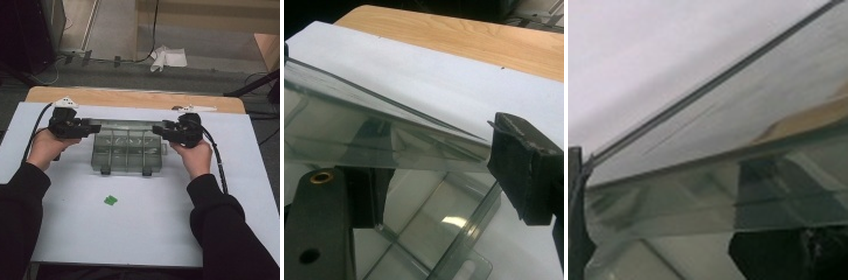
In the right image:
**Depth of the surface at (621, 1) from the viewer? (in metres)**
The camera is 0.293 m from the surface at (621, 1).

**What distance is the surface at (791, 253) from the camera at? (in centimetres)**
I'd estimate 8.4 cm.

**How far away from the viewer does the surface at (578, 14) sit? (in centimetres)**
The surface at (578, 14) sits about 27.3 cm away.

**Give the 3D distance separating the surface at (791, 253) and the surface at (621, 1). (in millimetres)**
Close to 240 mm.

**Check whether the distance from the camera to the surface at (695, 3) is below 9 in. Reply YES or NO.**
NO

